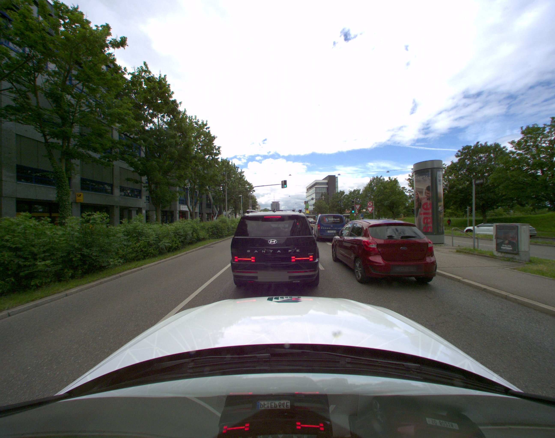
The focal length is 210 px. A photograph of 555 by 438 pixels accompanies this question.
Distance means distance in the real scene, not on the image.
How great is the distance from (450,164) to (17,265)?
153 feet

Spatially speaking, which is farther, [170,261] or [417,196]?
[417,196]

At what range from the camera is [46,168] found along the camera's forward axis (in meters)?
13.7

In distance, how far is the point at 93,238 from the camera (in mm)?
6234

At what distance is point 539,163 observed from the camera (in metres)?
19.5

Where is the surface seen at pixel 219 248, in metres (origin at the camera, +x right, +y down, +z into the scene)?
(-3.50, 1.73, 11.75)

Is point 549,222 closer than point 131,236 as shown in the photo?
No

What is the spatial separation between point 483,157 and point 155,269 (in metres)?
42.5

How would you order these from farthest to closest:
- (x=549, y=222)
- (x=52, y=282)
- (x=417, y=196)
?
(x=549, y=222) → (x=417, y=196) → (x=52, y=282)

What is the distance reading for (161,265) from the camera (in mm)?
7806

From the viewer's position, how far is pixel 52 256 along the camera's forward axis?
4.95 metres

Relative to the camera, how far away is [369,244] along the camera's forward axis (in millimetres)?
4560

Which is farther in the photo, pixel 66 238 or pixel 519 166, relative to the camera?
pixel 519 166

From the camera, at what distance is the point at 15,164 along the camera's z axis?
12.0 meters

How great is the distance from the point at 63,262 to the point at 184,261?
3.52 metres

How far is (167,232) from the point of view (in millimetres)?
9897

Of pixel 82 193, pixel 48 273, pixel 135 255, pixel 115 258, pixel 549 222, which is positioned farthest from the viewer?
pixel 549 222

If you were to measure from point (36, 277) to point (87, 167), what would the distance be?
16.3 meters

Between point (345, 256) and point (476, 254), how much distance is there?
5.76 meters

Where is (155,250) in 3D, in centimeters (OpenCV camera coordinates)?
(-545, 141, 898)

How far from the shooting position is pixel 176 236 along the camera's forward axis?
422 inches

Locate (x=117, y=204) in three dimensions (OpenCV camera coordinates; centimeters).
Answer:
(-1533, -124, 1947)

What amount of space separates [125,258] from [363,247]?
8.11m
